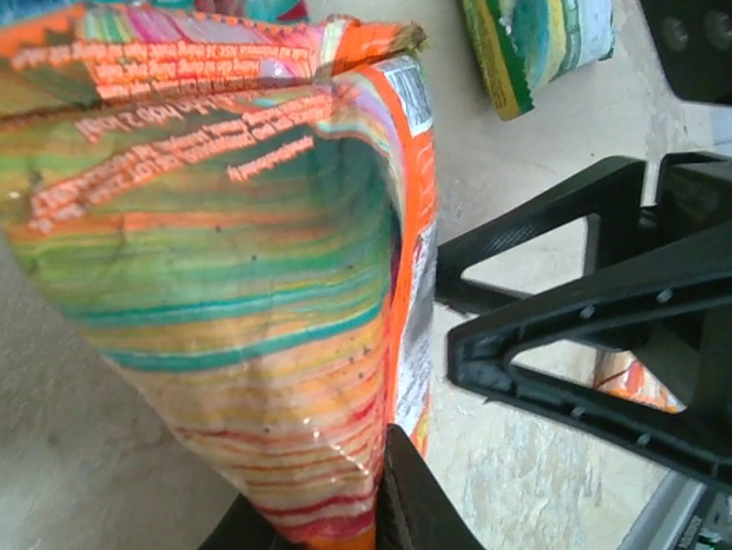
Depth reading at the orange packet at (217, 254)?
6.0 cm.
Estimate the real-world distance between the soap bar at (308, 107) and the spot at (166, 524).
I can't see the soap bar here.
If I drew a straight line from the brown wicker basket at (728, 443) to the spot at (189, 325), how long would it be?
This photo doesn't show any brown wicker basket.
